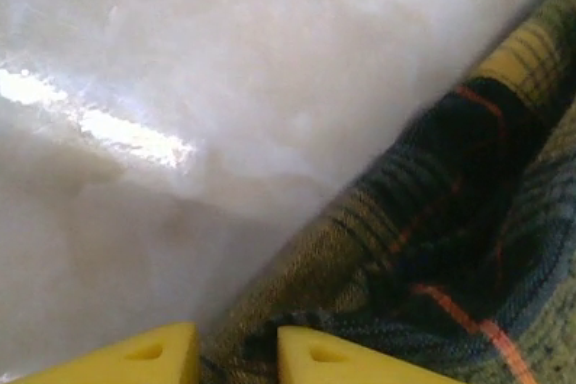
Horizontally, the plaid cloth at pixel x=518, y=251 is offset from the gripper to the right.
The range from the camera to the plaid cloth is 4 in.
